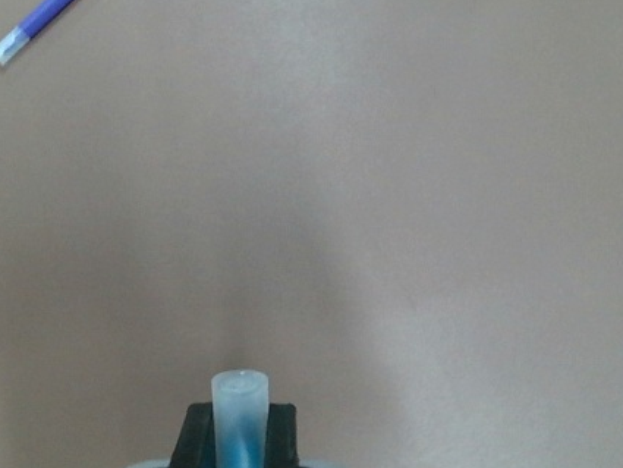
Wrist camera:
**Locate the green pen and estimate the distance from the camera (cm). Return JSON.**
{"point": null, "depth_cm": null}

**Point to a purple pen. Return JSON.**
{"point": [46, 11]}

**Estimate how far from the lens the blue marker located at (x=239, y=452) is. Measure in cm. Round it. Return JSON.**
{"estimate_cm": 15}

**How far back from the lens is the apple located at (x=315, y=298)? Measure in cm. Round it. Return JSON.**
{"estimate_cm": null}

